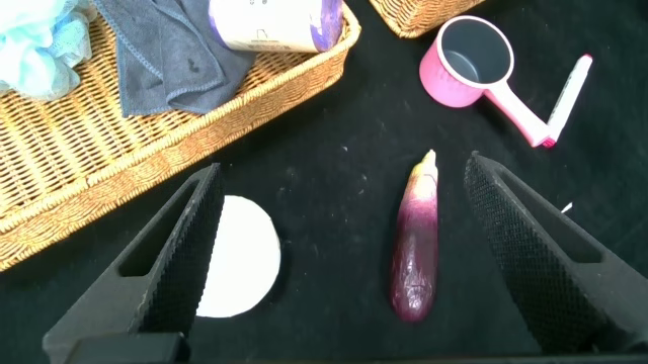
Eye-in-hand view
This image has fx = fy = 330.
1. Tell me how wide the purple eggplant at (417, 243) is. [centimetres]
3.6 cm
2. Give me the depth of the white round lid at (243, 257). [centimetres]
27.9 cm
3. Longest visible extent of the purple eggplant at (417, 243) (centimetres)?
15.0 cm
4. Determine the distance from the white round lid at (243, 257) to the purple eggplant at (417, 243). [centimetres]
15.2 cm
